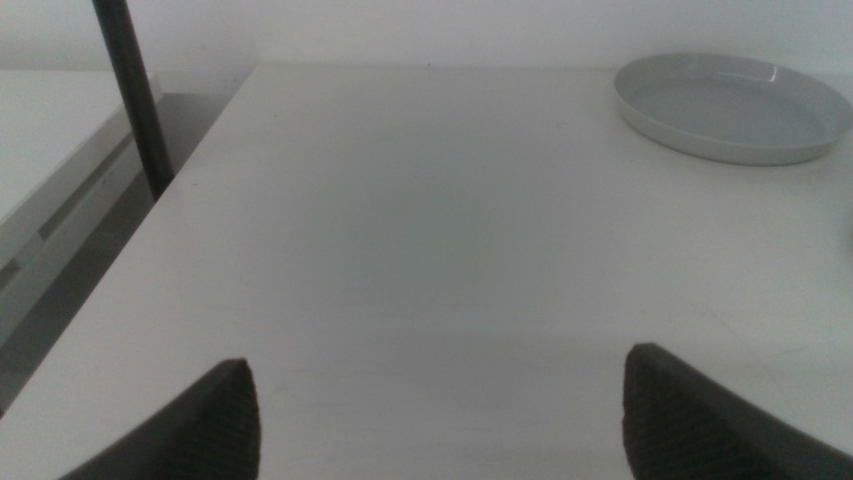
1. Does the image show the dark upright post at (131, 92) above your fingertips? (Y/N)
Y
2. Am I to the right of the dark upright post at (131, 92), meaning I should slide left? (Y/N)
Y
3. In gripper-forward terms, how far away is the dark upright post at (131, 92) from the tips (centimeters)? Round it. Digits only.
30
